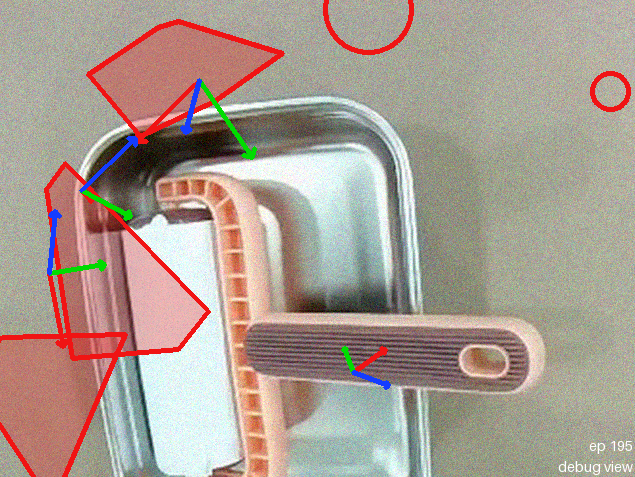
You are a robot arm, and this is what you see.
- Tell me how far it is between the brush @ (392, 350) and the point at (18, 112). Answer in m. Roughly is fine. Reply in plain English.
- The distance from the brush @ (392, 350) to the point at (18, 112) is 0.22 metres.
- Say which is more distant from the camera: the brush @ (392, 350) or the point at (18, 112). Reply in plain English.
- Of the brush @ (392, 350) and the point at (18, 112), the more distant from the viewpoint is the point at (18, 112).
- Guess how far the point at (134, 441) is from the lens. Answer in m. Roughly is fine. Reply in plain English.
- The point at (134, 441) sits 0.27 metres from the camera.
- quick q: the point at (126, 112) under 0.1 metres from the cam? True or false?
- False.
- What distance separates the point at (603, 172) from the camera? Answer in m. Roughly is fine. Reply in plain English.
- The camera sees the point at (603, 172) at a depth of 0.28 metres.
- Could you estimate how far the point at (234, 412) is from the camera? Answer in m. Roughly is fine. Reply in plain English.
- The range from the camera to the point at (234, 412) is 0.27 metres.
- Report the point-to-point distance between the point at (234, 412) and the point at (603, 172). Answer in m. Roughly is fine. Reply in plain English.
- From the point at (234, 412) to the point at (603, 172) it is 0.18 metres.
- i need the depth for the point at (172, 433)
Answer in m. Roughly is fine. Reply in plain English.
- The camera is separated from the point at (172, 433) by 0.27 metres.
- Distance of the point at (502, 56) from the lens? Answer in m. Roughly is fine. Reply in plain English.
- Looking through the camera, the point at (502, 56) is about 0.28 metres away.
